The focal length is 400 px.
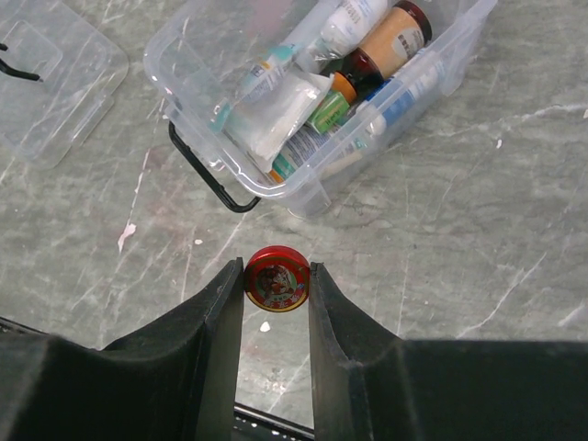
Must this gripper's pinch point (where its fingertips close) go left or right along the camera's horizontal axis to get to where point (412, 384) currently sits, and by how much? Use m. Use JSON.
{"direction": "right", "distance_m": 0.016}

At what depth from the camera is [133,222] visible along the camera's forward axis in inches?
16.39

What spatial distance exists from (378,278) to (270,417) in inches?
6.19

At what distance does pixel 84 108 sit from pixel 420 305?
416mm

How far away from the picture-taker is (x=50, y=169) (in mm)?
450

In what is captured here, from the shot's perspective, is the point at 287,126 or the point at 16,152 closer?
the point at 287,126

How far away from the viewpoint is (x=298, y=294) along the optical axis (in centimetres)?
15.2

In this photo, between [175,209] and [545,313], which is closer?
[545,313]

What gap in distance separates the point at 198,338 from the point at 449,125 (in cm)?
34.0

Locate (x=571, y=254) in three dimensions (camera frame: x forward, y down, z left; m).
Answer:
(0.322, 0.027, -0.225)

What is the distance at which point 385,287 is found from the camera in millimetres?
350

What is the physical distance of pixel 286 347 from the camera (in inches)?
14.24

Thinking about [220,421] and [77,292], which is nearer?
[220,421]

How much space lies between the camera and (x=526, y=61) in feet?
1.153

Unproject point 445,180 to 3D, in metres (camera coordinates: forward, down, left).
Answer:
(0.352, -0.035, -0.133)

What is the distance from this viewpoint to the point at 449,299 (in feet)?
1.106

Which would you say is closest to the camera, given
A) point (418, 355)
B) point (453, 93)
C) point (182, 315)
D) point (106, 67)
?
point (418, 355)

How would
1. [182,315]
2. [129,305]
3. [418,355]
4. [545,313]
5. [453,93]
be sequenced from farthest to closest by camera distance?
[129,305] → [453,93] → [545,313] → [182,315] → [418,355]

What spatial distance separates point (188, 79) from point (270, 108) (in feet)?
0.401

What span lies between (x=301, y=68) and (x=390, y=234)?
0.546ft

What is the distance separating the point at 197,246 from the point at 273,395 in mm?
157

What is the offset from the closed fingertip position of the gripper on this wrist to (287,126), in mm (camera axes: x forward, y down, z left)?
(185, -97, -1)

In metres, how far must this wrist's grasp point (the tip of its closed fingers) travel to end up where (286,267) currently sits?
0.004

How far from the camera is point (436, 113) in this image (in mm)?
362

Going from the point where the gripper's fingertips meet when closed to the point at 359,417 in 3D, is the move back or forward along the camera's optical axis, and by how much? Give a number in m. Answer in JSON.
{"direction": "back", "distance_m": 0.100}

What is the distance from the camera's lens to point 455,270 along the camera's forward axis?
0.339 m

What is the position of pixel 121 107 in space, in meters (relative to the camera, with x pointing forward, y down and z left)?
(0.441, -0.125, 0.192)
